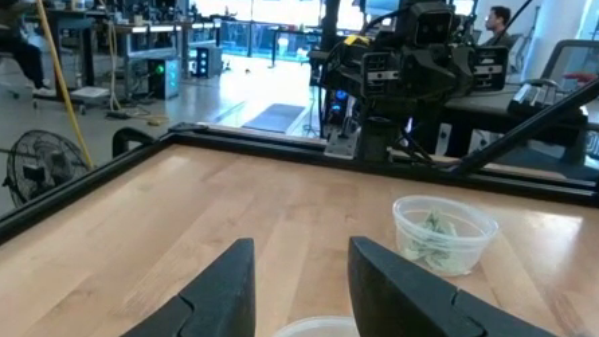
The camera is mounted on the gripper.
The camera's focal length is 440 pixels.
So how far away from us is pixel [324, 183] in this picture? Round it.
Approximately 68 centimeters.
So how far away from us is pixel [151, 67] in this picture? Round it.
Approximately 450 centimeters.
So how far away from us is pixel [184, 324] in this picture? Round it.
Approximately 6 centimeters.
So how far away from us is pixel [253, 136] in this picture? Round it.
Approximately 84 centimeters.
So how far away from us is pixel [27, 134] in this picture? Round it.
Approximately 164 centimeters.
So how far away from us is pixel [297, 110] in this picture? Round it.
Approximately 441 centimeters.
